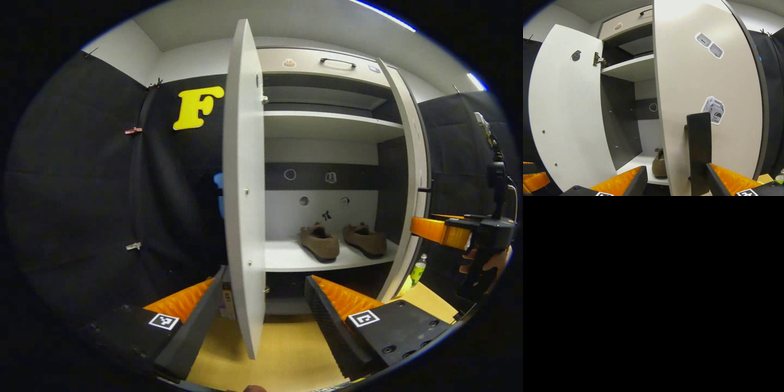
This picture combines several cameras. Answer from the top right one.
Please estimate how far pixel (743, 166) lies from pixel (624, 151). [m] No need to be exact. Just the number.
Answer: 0.48
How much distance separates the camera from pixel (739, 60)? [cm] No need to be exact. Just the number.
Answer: 22
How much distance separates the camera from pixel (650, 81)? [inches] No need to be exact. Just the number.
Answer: 27
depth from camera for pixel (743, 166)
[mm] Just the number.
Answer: 194
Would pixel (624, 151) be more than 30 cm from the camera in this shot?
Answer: yes
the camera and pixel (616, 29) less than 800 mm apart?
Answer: yes
